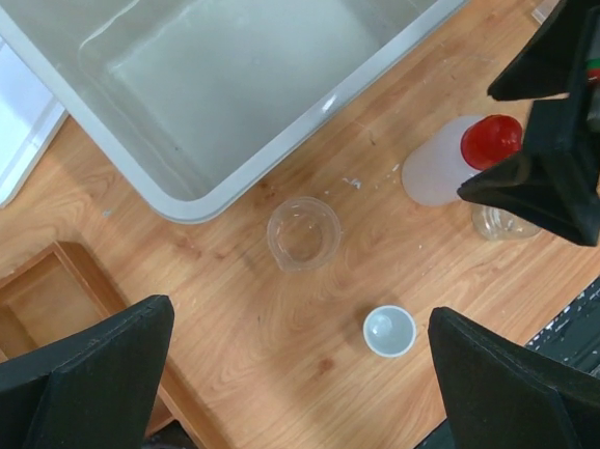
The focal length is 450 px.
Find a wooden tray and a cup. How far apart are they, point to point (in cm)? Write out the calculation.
Wooden tray: at (8, 311), depth ~ 39.6 cm
Cup: at (389, 331), depth ~ 40.1 cm
Difference across the image ~ 34.1 cm
Depth difference = 40.1 - 39.6 = 0.5 cm
Straight-line distance = sqrt(difference across the image**2 + depth difference**2) = sqrt(34.1**2 + 0.5**2) = 34.1 cm
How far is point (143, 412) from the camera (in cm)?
12.5
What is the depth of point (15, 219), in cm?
40.7
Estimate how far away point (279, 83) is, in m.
0.418
